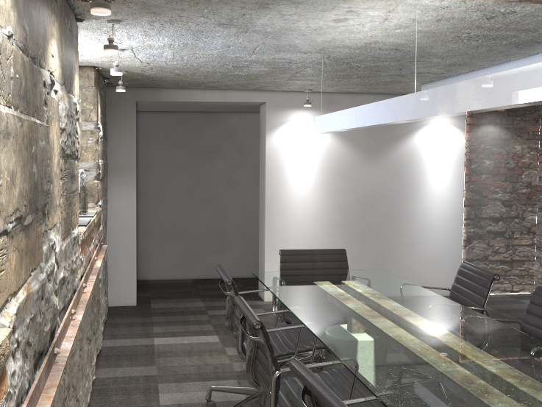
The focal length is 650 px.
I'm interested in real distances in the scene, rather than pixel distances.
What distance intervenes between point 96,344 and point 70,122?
236 centimetres

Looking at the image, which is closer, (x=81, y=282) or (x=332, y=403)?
(x=332, y=403)

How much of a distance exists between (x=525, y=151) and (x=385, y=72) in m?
1.69

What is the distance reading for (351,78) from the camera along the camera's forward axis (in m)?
5.56

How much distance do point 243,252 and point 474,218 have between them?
9.05 ft

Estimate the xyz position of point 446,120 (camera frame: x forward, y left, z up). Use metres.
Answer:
(6.97, -1.86, 0.89)

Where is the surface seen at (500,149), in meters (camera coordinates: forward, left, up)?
(6.35, -2.22, 0.53)

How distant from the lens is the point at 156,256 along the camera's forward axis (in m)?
7.81

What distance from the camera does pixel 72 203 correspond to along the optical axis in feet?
9.82

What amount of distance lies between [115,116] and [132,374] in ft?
9.20

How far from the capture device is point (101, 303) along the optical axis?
4.93m

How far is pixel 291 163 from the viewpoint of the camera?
262 inches

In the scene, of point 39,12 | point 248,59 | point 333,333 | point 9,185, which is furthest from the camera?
point 248,59

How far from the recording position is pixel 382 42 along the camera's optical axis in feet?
12.7

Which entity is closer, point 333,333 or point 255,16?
point 333,333

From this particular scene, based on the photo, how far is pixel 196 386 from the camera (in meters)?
4.18

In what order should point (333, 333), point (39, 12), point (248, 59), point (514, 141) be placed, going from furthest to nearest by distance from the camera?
1. point (514, 141)
2. point (248, 59)
3. point (333, 333)
4. point (39, 12)

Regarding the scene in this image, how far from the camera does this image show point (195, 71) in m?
5.15

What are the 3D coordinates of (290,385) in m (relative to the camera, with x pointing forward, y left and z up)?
(2.96, -0.09, -0.82)

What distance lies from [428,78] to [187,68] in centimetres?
204

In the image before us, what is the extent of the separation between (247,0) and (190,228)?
5.22 metres

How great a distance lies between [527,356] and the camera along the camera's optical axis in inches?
98.9

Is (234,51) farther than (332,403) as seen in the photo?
Yes
